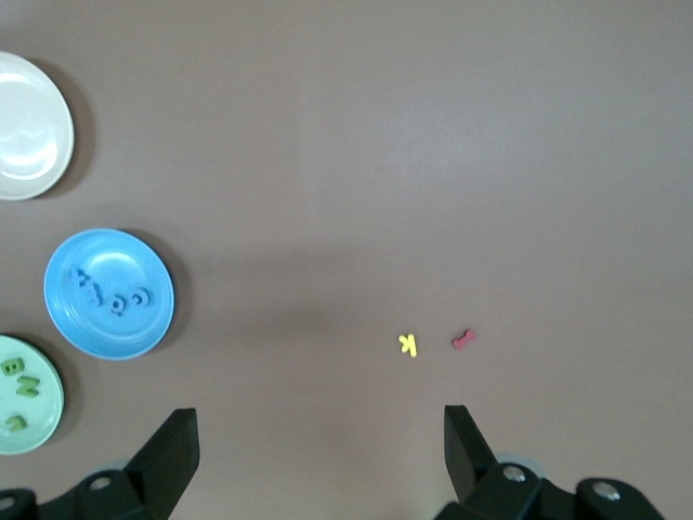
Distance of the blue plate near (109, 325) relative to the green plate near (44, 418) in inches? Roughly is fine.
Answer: approx 8 inches
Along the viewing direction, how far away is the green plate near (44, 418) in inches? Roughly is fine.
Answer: 26 inches or so.
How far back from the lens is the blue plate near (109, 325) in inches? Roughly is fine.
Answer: 25 inches.
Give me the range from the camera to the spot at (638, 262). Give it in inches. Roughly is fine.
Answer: Its depth is about 23 inches.
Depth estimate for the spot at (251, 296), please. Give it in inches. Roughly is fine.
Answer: The spot at (251, 296) sits about 25 inches away.
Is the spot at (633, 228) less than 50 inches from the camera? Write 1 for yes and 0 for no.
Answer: 1
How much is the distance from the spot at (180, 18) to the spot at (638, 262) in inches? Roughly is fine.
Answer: Best guess: 29 inches.
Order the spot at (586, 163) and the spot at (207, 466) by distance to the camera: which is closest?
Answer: Going with the spot at (586, 163).
